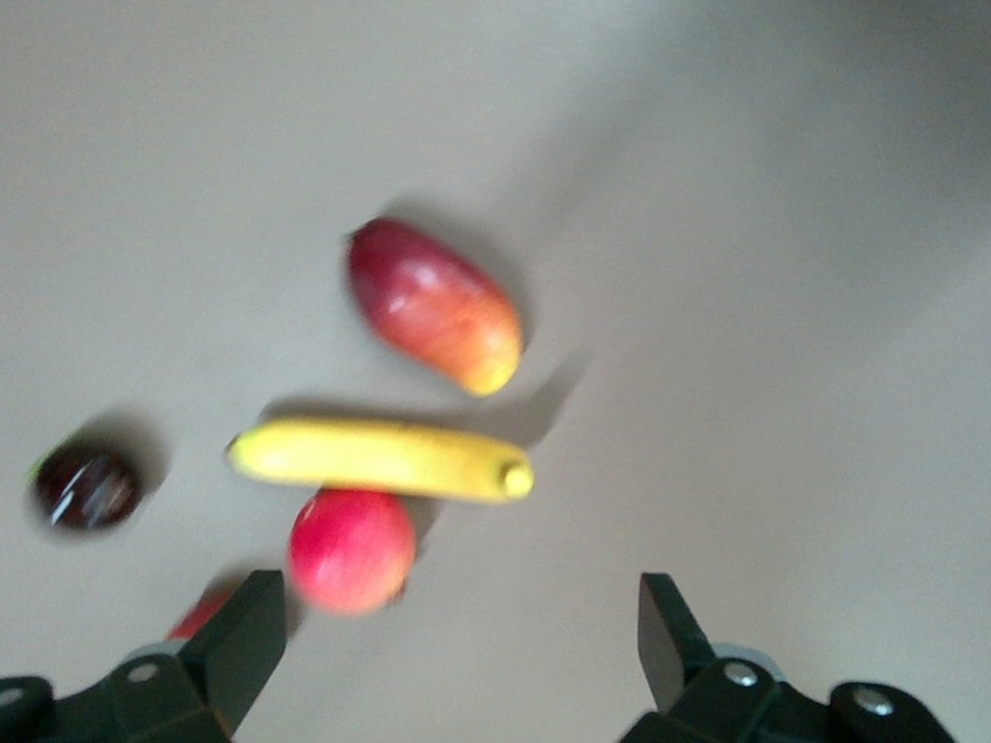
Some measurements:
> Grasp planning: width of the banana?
roughly 4.4cm
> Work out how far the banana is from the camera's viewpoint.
roughly 37.2cm
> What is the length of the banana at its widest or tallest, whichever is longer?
roughly 18.5cm
